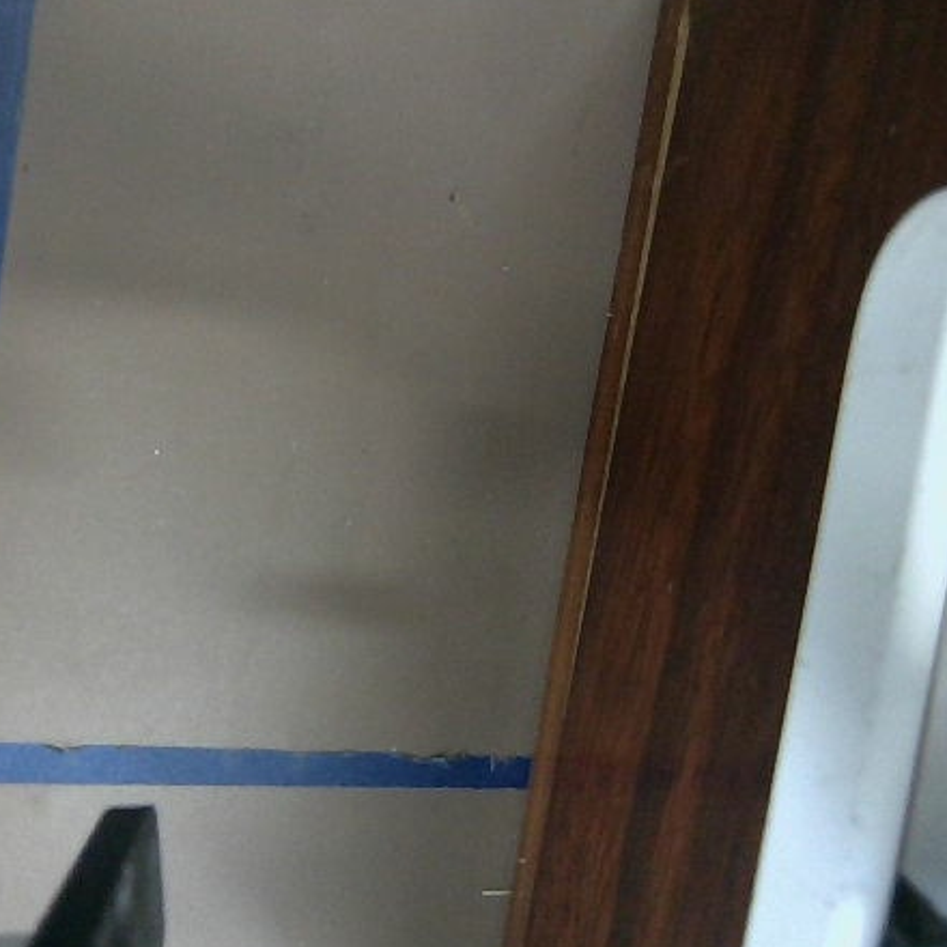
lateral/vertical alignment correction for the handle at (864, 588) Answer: Right 0.044 m, then up 0.048 m.
